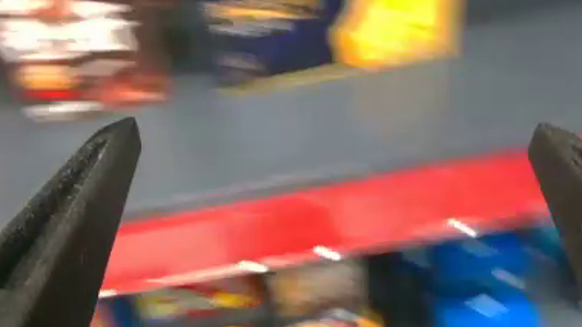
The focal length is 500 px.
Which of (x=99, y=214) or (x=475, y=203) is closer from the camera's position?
(x=99, y=214)

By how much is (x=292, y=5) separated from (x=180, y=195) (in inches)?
5.31

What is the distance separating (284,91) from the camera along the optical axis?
1.110ft

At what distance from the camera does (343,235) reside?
0.283 m

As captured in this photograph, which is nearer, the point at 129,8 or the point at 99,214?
the point at 99,214

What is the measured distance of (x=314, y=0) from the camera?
0.310m

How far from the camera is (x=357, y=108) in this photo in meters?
0.317

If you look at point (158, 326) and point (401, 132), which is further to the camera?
point (158, 326)

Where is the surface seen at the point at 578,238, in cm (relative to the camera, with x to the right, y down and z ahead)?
(5.9, 1.5, 10.1)

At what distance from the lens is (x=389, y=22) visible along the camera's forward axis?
32.9 centimetres

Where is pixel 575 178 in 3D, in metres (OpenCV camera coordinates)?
(0.059, 0.003, 0.103)

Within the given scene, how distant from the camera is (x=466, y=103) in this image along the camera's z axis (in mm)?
309

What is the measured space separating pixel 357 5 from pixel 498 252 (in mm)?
361

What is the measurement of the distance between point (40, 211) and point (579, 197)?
0.104 metres

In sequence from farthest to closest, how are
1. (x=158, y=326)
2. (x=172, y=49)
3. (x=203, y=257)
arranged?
(x=158, y=326), (x=172, y=49), (x=203, y=257)

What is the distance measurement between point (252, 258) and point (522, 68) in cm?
21.4

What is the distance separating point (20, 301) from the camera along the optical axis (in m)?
0.074

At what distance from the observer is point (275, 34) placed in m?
0.321

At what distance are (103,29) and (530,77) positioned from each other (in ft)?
0.883

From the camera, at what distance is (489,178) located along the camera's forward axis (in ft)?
0.920

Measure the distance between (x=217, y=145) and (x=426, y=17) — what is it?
0.161m

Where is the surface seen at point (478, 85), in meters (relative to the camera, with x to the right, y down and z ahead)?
(0.120, -0.050, 0.321)

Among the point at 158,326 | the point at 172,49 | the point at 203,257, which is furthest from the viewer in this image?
the point at 158,326
